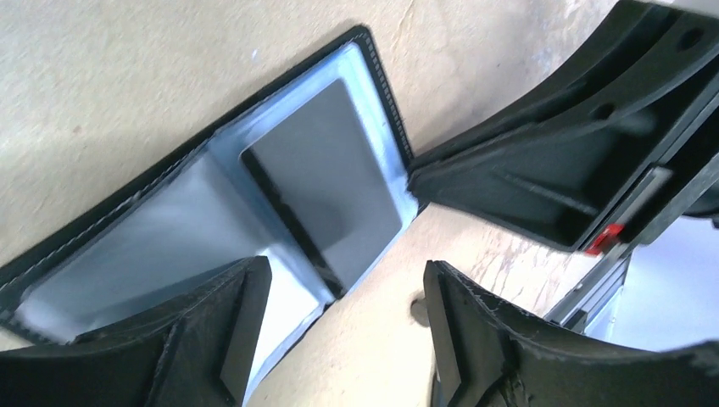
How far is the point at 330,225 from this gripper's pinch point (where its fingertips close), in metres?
0.024

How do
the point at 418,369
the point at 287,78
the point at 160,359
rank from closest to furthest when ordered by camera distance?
the point at 160,359, the point at 287,78, the point at 418,369

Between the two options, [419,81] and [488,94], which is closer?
[419,81]

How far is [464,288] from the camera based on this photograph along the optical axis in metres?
0.106

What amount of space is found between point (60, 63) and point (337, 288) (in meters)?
0.133

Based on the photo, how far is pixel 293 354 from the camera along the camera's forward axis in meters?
0.181

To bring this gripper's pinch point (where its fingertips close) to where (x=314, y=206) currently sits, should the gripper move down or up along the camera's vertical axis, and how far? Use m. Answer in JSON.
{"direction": "up", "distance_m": 0.024}

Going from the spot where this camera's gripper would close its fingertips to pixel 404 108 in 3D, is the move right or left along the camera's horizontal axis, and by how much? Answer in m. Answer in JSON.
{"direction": "right", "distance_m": 0.028}

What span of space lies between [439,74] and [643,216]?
0.118 meters

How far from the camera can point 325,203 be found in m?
0.159

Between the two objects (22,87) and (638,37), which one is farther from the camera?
(638,37)

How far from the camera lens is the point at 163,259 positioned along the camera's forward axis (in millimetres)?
126

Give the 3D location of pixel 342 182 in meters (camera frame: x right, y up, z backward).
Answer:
(-0.010, 0.011, -0.162)

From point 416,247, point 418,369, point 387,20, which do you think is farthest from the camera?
point 418,369

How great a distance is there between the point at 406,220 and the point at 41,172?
0.151m

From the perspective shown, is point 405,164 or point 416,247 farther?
point 416,247

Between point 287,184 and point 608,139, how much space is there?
0.440ft

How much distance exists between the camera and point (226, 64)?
12.6 cm

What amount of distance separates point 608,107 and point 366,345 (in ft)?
0.565

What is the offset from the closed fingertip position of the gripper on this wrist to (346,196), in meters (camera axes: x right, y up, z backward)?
(-0.001, 0.029, -0.017)

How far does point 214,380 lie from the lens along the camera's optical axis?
0.313 feet

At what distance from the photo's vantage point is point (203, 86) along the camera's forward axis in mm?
123

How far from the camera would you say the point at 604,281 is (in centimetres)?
55.6

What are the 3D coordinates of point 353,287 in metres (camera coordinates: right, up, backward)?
(-0.006, -0.041, -0.185)

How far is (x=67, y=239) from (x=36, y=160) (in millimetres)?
24

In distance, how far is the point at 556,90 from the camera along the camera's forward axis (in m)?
0.156

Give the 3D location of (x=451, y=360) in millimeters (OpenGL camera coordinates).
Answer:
(26, -46, -109)
